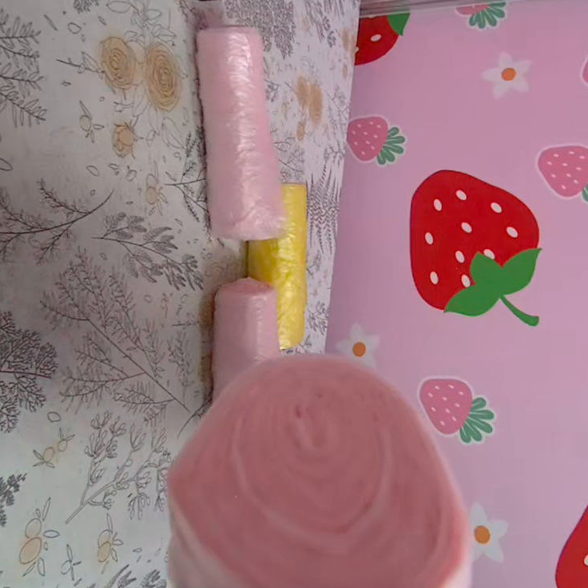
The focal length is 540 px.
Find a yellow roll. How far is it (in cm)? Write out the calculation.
Pixel: (275, 258)
Edge pixels: (247, 266), (305, 266)
Size in the image = 305 - 247 = 58 px
Actual size ≈ 4.8 cm
Depth = focal length · actual size / size in the image = 540 · 4.8 / 58 = 44.7 cm
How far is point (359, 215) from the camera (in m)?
0.726
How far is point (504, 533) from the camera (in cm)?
60.6
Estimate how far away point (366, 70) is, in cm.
75.9
